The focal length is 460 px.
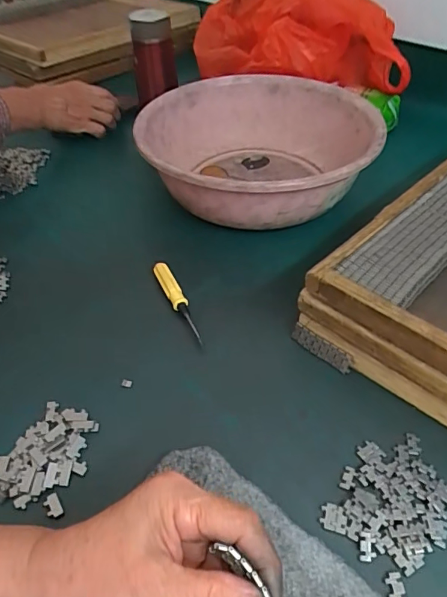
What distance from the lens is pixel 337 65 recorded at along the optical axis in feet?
2.445

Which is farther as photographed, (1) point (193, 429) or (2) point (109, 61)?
(2) point (109, 61)

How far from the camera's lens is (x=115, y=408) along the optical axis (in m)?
0.392

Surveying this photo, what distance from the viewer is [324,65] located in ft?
2.461

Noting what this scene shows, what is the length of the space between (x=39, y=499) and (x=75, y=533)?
0.117 metres

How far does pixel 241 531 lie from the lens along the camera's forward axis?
23.0 cm

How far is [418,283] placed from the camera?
0.382 m

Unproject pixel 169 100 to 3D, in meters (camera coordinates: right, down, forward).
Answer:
(-0.077, -0.278, 0.655)

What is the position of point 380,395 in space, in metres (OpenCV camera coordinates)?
(0.134, 0.082, 0.395)

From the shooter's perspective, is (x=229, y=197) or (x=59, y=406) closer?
(x=59, y=406)

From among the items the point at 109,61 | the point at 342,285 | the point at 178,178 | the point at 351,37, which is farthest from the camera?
the point at 109,61

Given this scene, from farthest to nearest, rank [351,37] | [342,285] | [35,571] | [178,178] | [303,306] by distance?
[351,37] > [178,178] > [303,306] > [342,285] > [35,571]

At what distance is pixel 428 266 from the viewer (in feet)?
1.284

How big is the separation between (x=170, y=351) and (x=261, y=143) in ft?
1.268

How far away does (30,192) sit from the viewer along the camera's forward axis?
0.670m

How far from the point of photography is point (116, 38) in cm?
89.4

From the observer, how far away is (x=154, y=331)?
1.509 feet

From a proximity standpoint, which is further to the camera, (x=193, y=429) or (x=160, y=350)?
(x=160, y=350)

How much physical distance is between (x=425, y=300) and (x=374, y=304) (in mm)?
60

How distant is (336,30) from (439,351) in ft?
2.117

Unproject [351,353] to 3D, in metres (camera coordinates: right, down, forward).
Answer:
(0.111, 0.048, 0.404)

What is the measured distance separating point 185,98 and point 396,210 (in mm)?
355

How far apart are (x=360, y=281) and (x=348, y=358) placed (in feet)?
0.235
